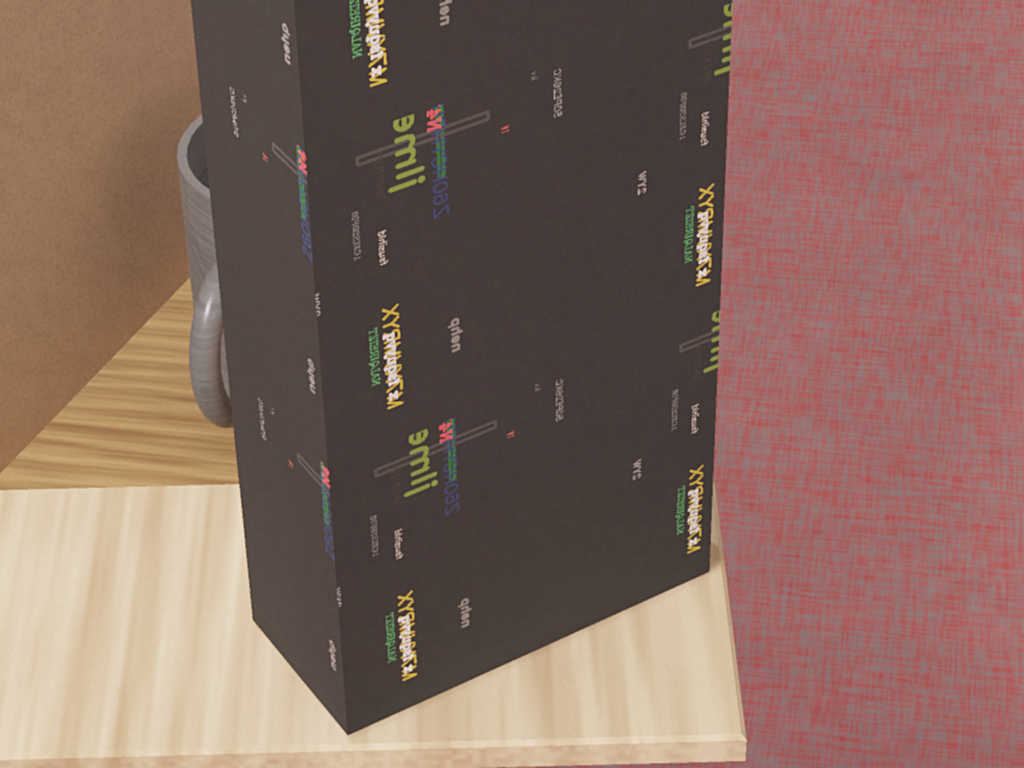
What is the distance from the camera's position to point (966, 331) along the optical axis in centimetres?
215.0

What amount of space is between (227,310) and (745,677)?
1343mm

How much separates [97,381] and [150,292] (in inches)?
1.63

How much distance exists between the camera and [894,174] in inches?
91.50

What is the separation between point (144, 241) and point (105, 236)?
0.027 metres

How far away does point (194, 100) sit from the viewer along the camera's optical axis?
37.32 inches

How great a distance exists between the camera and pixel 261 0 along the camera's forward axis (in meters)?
0.472

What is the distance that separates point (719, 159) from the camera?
53.7cm

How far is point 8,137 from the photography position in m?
0.846

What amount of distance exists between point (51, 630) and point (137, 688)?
0.090 feet

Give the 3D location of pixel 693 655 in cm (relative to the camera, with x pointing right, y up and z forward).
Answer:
(3.9, -5.8, 58.6)

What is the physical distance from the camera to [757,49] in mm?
2487

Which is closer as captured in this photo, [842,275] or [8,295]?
[8,295]

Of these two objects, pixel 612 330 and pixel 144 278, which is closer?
pixel 612 330

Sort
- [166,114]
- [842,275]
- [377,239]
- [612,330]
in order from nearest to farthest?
[377,239], [612,330], [166,114], [842,275]

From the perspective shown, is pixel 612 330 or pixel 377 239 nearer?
pixel 377 239

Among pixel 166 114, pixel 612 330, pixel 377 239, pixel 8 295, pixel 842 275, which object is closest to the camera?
pixel 377 239

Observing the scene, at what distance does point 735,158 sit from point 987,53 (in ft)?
0.954

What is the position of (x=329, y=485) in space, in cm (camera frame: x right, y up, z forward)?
(-3.5, -1.9, 52.6)

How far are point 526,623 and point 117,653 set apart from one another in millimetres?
89

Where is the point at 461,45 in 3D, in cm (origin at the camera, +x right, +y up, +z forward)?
(-0.9, 6.0, 48.5)

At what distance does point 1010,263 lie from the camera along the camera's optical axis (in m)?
2.220

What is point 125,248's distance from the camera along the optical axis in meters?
0.931
